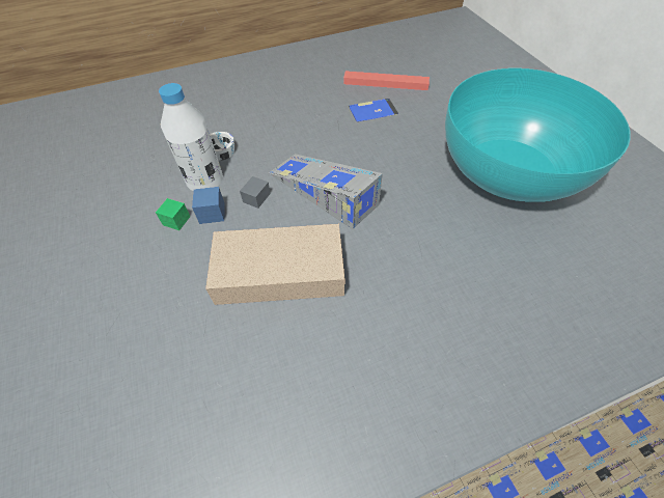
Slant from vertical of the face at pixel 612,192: 90 deg
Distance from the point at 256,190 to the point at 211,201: 7.2 cm
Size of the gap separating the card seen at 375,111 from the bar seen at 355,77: 4.0 cm
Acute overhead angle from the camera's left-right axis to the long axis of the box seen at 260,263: 4 deg
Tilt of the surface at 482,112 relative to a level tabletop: 56 deg
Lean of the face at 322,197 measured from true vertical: 0 deg
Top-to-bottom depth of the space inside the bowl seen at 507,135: 10.4 cm
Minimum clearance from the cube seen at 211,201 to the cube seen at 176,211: 1.5 cm
